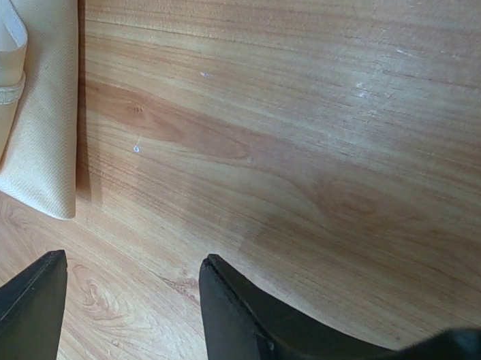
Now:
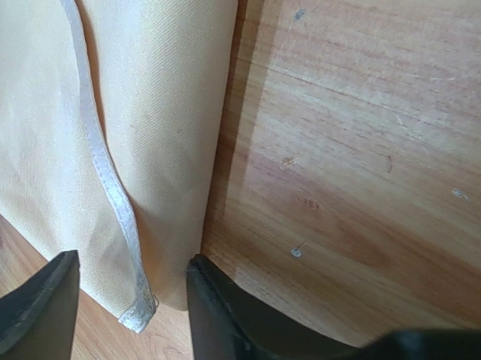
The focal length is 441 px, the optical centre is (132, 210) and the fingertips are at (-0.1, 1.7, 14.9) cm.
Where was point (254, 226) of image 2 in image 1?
[110, 139]
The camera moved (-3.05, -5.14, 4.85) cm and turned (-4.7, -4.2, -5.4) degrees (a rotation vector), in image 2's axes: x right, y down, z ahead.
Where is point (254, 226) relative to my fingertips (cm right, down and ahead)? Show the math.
In image 1: (110, 139)
Lens distortion: small
Corrected for the turn = (110, 139) rotated by (4.7, 4.2, 5.4) degrees = (151, 101)
Disparity in y = 101 - 226 = -125 px
Pixels from centre = 101 - 210 = -109 px
Depth = (focal length * move down - pixels from centre * move ahead) / disparity = (441 * (-5.14) - (-109) * 4.85) / (-125) = (-2266.74 - (-528.65)) / (-125) = -1738.09 / (-125) = 13.9 cm
Right of the camera = (x - centre x) * depth / focal length = (254 - 132) * 13.9 / 441 = 3.8 cm
Down from the camera = (y - centre y) * depth / focal length = (226 - 210) * 13.9 / 441 = 0.5 cm
From the fingertips = (right, down, depth) - fingertips = (3.8, 0.5, 13.9) - (-0.1, 1.7, 14.9) = (3.9, -1.2, -1.0) cm
Would closing now pinch that exact spot? maybe
